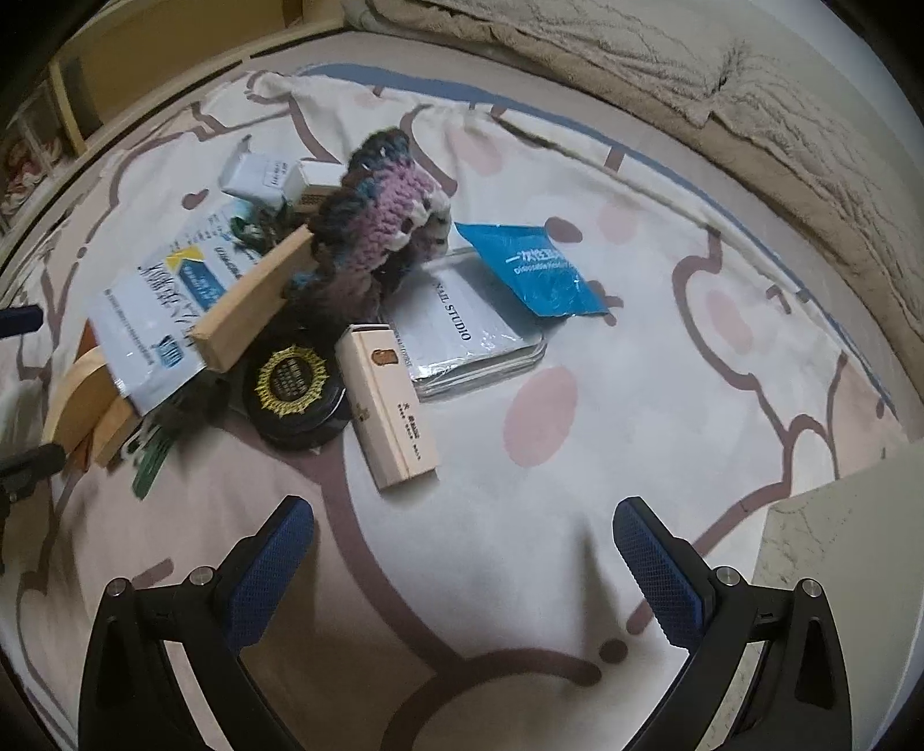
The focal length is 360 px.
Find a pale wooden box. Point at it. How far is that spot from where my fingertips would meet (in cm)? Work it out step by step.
Where the fingertips would meet: pixel (469, 501), depth ≈ 12.9 cm
Pale wooden box: pixel (387, 398), depth ≈ 12.0 cm
Forward = object depth - fingertip depth = 12.0 - 12.9 = -0.9 cm
Right of the fingertips ≈ -2.8 cm
Down from the fingertips ≈ -3.8 cm
Straight-line distance = √(forward² + right² + down²) = √((-0.9)² + (-2.8)² + (-3.8)²) = 4.8 cm
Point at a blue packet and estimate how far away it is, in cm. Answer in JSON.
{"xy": [536, 266], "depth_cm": 15.5}
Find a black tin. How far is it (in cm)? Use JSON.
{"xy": [294, 387], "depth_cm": 12.9}
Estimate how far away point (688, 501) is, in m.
0.142
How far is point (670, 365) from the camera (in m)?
0.168
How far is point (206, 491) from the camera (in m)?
0.118
